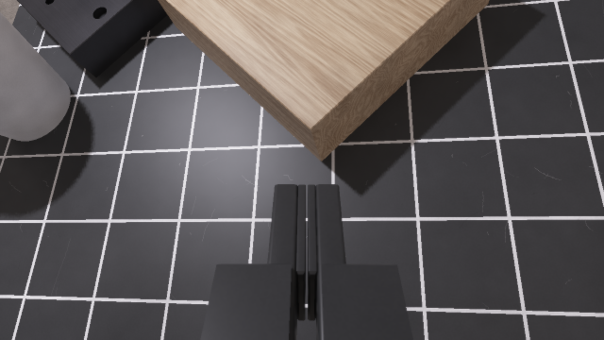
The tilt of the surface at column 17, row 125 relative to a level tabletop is 82°.
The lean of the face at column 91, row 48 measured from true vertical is 0°.
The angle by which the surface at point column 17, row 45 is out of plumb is 9°.
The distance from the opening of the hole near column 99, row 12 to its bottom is 5 millimetres.
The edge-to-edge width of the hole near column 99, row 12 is 11 millimetres.
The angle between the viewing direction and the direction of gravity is 23°.
